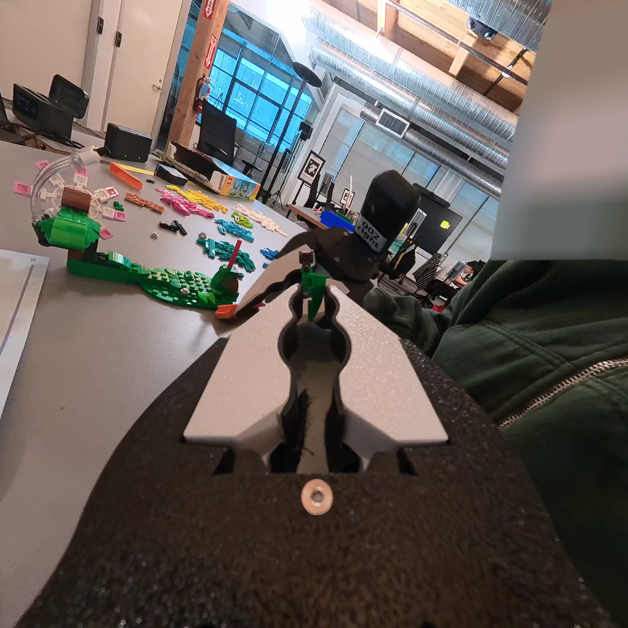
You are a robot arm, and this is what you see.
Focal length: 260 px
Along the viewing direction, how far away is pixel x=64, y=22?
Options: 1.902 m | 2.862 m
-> 2.862 m
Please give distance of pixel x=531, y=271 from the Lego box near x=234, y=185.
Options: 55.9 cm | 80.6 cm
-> 80.6 cm
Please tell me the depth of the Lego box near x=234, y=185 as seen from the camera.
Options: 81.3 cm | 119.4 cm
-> 81.3 cm
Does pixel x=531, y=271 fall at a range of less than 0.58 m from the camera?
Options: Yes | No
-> Yes
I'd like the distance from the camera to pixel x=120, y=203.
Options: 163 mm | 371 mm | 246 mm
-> 371 mm
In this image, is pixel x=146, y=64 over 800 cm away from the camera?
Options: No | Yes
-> No
